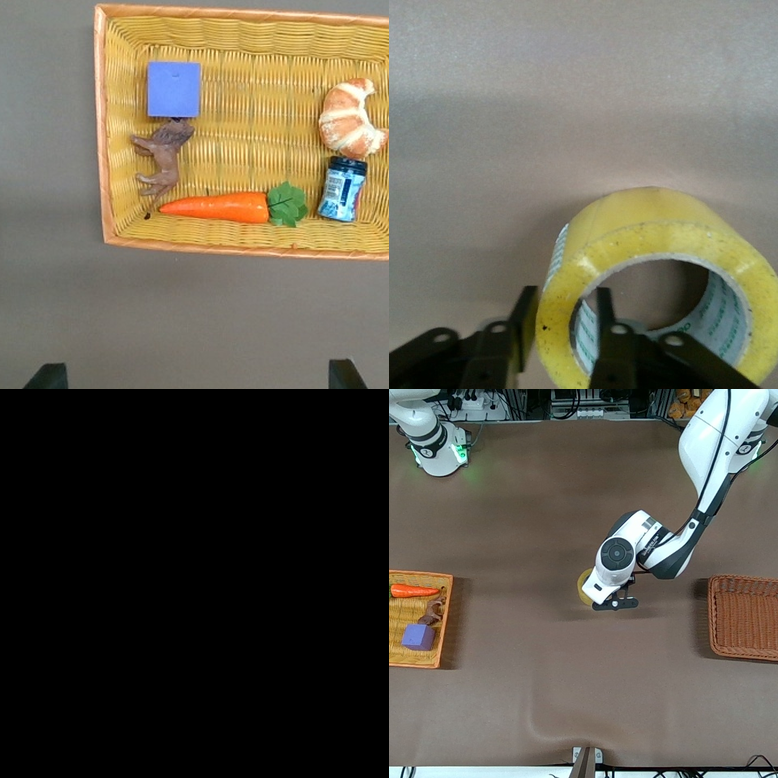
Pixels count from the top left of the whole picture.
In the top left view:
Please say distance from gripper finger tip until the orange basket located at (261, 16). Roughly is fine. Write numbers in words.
Forty-two centimetres.
